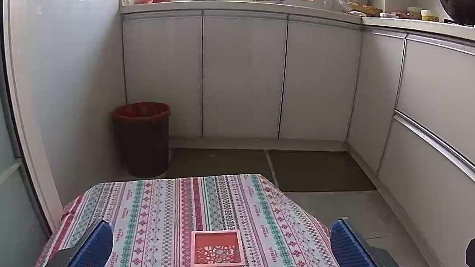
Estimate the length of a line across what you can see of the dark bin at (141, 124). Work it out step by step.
True span ≈ 24.2 cm
Opposite edges: (116, 139), (168, 139)
Span in the image = 168 − 116 = 52 px
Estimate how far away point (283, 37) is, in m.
1.194
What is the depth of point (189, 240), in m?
0.532
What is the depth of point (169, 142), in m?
1.454
